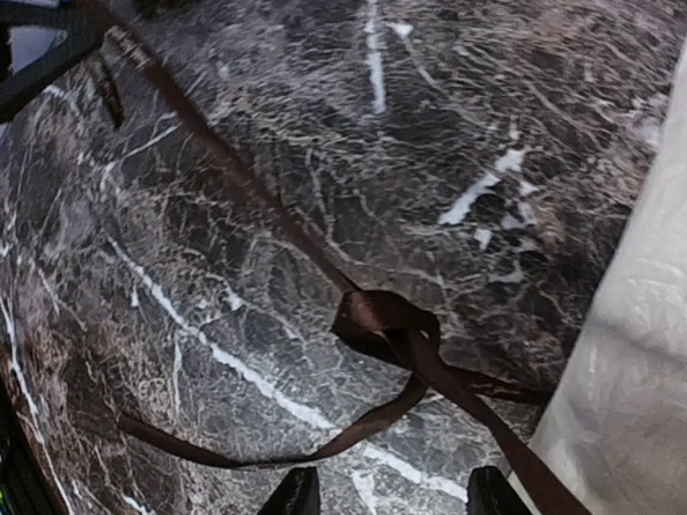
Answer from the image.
Q: The thin brown ribbon at <379, 323> within 4.2 centimetres of the fingers' ends? Yes or no?
A: no
